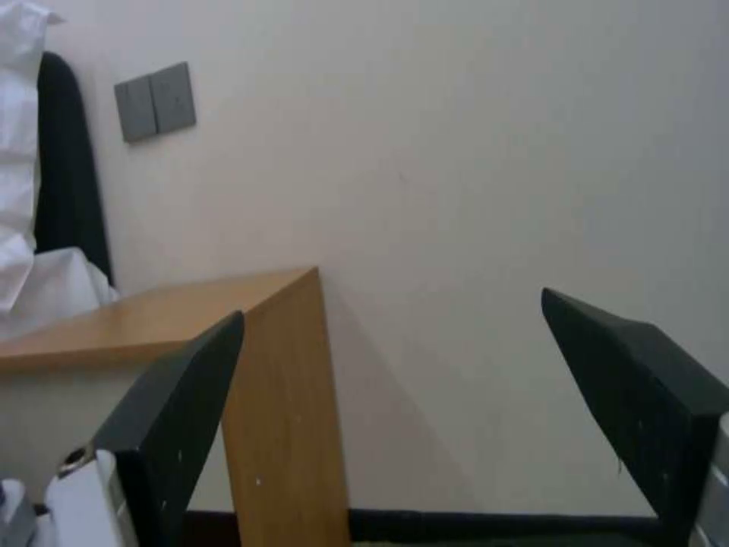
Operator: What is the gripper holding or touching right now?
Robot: The gripper isn't holding anything; its jaws are open and empty.
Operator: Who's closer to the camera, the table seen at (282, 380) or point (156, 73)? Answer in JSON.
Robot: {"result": "table seen at (282, 380)"}
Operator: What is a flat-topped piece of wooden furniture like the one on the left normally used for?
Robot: Putting things on
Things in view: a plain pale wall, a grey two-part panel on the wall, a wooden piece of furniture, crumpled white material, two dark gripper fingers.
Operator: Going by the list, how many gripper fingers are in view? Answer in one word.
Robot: Two
